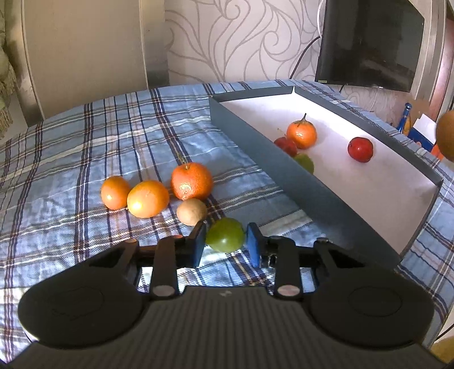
(1) Would a student be correct in claiming the camera is closer to the dark television at <369, 43> than to the small tan fruit at <191, 211>?
Solution: no
(2) Which side of the dark television at <369, 43>, left or right in the camera view, faces away from the small tan fruit at <191, 211>?
Solution: right
(3) From the camera's view, to catch the dark television at <369, 43> before it topples sideways into the small tan fruit at <191, 211>, put the support on its left or right side?
Solution: left
(4) Suppose the green fruit at <226, 238> and the dark television at <369, 43> traded spots. Would the green fruit at <226, 238> then be nearer the camera than the dark television at <369, 43>?
Solution: no
